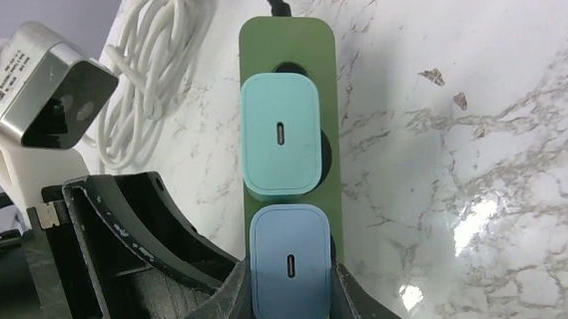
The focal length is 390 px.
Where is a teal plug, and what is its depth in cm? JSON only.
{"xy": [280, 102], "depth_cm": 13.9}
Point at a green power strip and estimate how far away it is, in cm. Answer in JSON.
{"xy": [272, 41], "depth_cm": 17.2}
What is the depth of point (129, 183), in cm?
19.7
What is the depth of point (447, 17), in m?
0.19
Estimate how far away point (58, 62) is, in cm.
14.4
